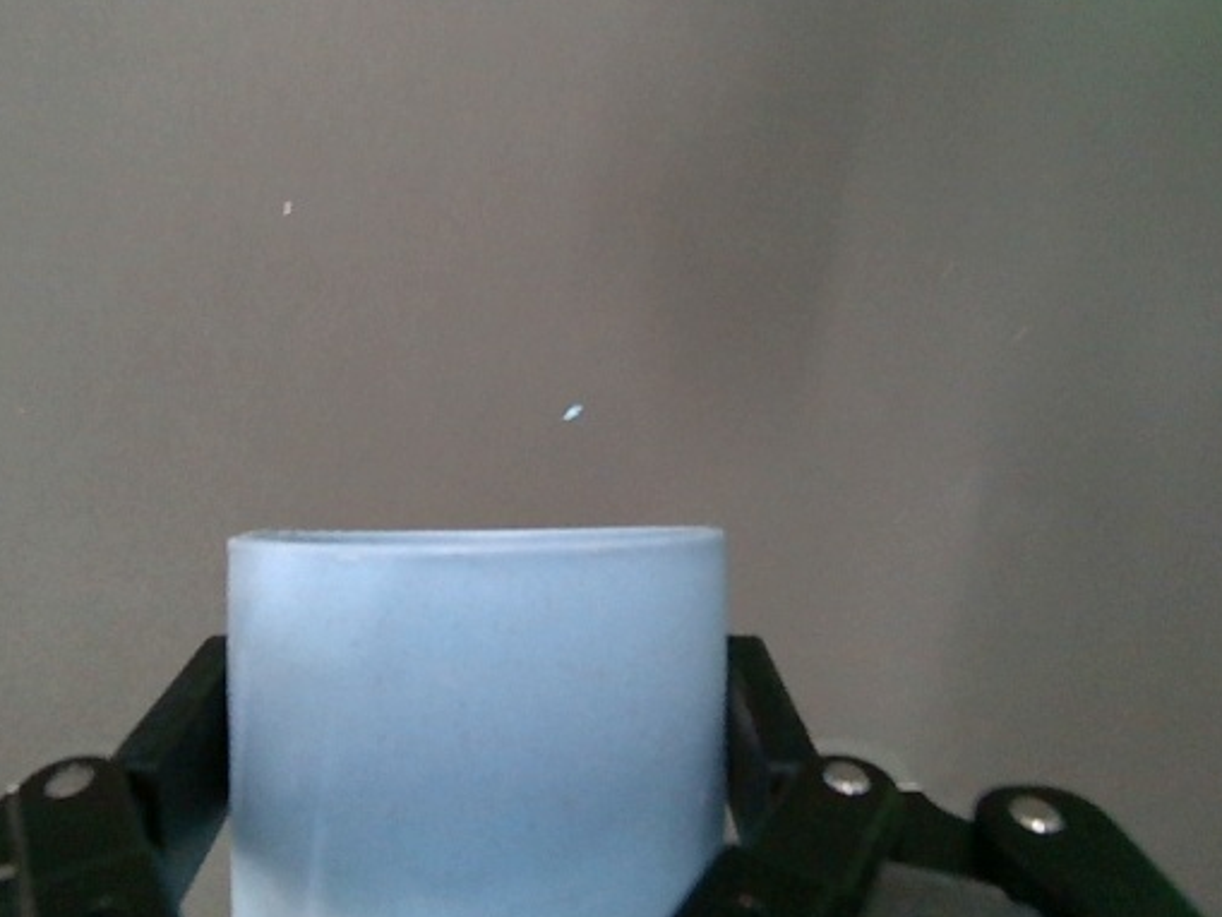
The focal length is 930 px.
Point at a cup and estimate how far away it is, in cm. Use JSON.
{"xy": [476, 716], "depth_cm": 11.2}
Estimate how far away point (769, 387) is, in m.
0.429
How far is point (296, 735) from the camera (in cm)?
11.8
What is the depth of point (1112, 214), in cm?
44.4
